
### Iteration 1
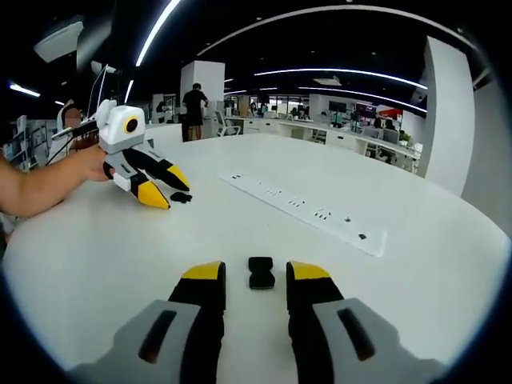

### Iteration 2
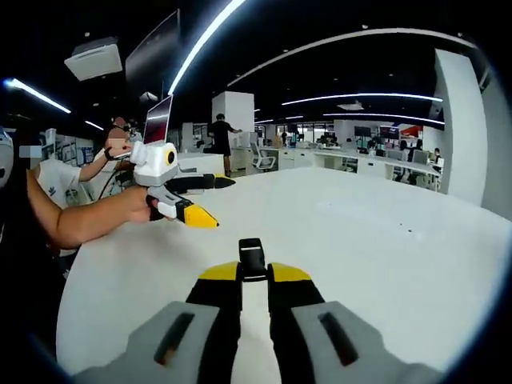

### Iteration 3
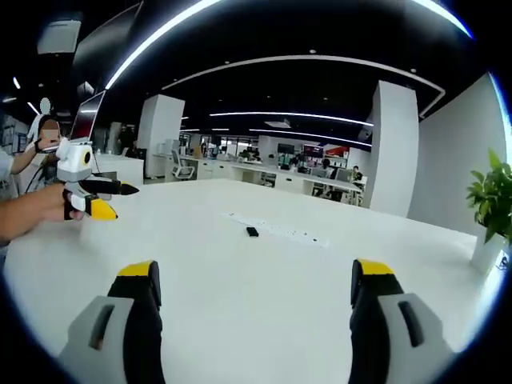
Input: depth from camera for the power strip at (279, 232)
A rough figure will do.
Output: 39 centimetres or so.
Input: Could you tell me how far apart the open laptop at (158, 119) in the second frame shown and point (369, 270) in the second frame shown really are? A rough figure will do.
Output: Best guess: 96 centimetres.
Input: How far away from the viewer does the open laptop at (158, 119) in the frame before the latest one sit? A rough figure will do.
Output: 70 centimetres.
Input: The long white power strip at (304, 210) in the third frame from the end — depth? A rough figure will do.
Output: It's roughly 21 centimetres from the lens.
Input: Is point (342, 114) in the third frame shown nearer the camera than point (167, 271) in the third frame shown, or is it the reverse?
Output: The closer one is point (167, 271) in the third frame shown.
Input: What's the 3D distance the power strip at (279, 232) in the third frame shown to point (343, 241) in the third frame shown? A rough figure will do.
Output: roughly 16 centimetres
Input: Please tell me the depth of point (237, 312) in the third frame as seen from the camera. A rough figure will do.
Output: 15 centimetres or so.
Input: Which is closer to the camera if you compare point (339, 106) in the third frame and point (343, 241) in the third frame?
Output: Point (343, 241) in the third frame is the nearer one.
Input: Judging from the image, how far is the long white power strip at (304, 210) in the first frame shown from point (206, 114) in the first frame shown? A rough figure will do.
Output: I'd say 417 centimetres.
